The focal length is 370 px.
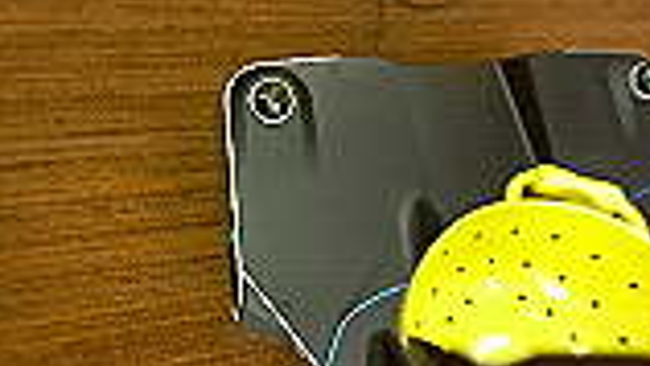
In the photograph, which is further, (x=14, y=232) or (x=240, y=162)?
(x=14, y=232)

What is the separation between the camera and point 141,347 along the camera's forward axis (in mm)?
652

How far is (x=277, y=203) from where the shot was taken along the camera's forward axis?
42.9 centimetres

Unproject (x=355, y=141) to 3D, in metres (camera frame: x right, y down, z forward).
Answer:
(0.038, -0.051, 0.459)

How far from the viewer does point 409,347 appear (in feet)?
0.43

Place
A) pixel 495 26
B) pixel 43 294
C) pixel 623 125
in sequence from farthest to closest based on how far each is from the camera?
pixel 495 26 → pixel 43 294 → pixel 623 125

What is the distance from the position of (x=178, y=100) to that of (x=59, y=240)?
0.32 metres

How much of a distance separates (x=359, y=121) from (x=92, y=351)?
1.956 ft

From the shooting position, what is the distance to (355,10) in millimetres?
774

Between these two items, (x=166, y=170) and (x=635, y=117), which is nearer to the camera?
(x=635, y=117)

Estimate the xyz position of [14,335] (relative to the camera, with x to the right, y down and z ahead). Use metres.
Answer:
(-0.513, 0.252, 0.619)

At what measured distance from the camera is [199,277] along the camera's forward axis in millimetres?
680

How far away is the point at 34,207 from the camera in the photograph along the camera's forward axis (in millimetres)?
639

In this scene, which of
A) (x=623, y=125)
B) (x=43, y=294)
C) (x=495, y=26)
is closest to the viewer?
(x=623, y=125)

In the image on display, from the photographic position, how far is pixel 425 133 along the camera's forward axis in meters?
0.52

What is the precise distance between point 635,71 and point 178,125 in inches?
29.18

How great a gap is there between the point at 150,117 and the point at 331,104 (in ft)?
1.30

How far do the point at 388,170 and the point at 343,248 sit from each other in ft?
0.36

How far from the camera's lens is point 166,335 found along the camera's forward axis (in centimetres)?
66.0

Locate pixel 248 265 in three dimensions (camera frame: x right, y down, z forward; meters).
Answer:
(-0.084, 0.091, 0.412)

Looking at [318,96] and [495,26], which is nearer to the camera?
[318,96]

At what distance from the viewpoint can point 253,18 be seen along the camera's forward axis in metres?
0.73

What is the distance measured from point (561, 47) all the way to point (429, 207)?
67.6 centimetres
